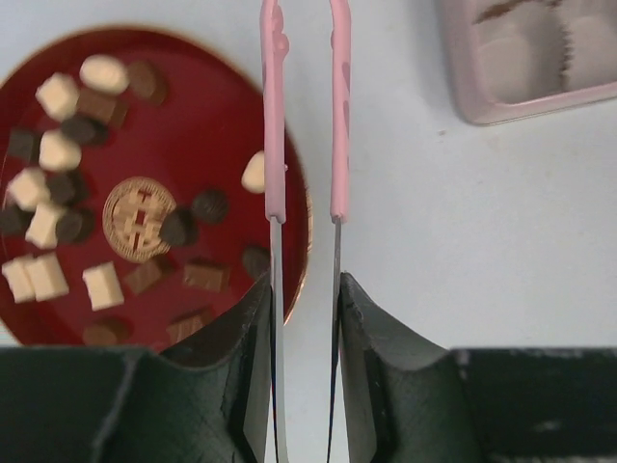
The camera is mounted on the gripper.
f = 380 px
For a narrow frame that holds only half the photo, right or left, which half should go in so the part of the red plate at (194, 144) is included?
left

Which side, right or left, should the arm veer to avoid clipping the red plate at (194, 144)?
right

